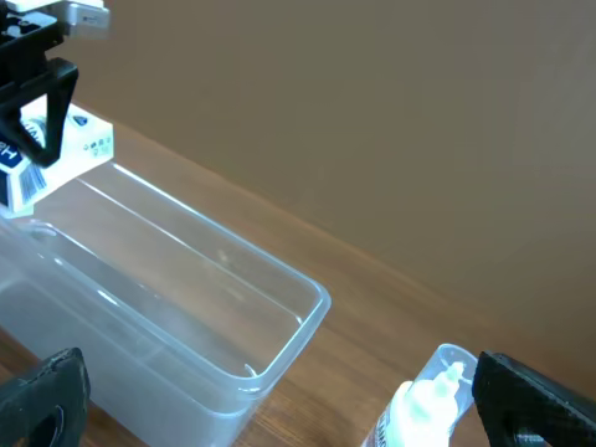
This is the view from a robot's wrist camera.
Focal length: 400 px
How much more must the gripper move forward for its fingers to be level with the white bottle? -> 0.09 meters
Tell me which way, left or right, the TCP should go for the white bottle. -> right
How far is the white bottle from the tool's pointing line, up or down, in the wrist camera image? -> down 0.11 meters
